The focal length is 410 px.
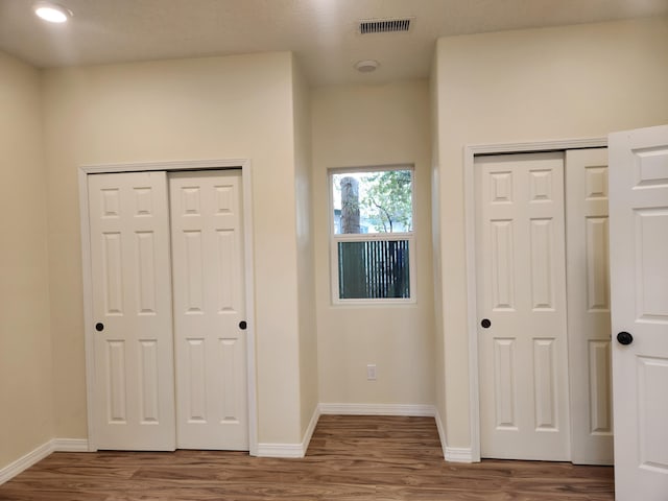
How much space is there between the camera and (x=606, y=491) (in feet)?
7.64

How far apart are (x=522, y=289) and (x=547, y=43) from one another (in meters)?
1.58

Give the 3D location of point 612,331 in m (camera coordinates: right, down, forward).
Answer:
(1.51, 0.44, 2.21)

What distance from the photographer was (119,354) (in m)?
2.96

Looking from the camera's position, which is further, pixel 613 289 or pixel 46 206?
pixel 46 206

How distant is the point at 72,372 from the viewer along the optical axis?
298 centimetres

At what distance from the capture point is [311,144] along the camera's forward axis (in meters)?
3.49

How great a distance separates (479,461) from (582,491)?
0.58 metres

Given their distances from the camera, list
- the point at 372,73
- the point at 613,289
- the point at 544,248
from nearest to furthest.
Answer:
the point at 613,289 → the point at 544,248 → the point at 372,73

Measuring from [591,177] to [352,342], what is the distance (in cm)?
216

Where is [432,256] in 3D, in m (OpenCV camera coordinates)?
(0.82, 0.05, 3.38)

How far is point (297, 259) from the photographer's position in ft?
9.34

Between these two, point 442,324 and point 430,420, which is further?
point 430,420

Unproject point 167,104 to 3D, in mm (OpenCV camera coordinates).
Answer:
(-1181, -1033, 2889)

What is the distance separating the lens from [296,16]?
7.84 ft

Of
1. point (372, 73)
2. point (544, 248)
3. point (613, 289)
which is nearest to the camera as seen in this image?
point (613, 289)

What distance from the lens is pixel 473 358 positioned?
267 centimetres

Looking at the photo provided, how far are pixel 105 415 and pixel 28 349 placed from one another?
0.71 m

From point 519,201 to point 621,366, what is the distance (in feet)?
3.60

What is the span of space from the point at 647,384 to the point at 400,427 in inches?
68.1

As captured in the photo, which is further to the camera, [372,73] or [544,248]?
[372,73]

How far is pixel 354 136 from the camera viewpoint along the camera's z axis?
11.5 ft

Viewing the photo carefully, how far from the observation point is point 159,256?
2893 mm
